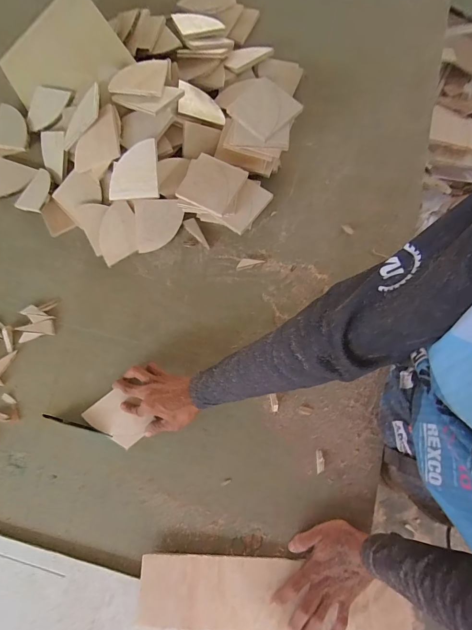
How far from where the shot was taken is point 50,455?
0.548m

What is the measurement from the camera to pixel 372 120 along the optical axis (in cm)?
77.0

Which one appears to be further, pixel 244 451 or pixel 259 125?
pixel 259 125

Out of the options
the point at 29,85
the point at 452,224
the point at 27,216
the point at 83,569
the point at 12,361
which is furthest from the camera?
the point at 29,85

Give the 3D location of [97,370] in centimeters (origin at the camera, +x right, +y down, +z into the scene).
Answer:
(-25.8, 11.1, 60.3)

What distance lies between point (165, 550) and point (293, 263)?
554 mm

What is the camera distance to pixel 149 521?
513mm

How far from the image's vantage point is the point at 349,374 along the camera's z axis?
1.250ft

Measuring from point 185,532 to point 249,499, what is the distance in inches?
4.68

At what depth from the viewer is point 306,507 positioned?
20.53 inches

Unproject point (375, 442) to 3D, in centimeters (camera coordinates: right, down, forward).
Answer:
(23.8, 22.5, 55.6)

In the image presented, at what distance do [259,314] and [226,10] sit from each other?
2.352ft

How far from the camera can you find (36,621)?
453 mm

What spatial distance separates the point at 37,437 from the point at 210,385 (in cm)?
34.1

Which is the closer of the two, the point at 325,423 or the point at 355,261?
the point at 325,423

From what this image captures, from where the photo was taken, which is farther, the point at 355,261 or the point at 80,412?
the point at 355,261

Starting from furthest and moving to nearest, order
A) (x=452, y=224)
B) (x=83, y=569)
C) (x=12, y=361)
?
(x=12, y=361)
(x=83, y=569)
(x=452, y=224)

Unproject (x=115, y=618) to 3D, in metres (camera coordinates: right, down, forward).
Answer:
(-0.187, 0.472, 0.459)

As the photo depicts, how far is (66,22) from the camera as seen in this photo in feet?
2.532

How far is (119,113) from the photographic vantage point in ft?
2.223

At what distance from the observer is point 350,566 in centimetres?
46.1

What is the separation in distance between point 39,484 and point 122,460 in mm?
148

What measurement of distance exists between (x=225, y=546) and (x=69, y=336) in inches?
18.33
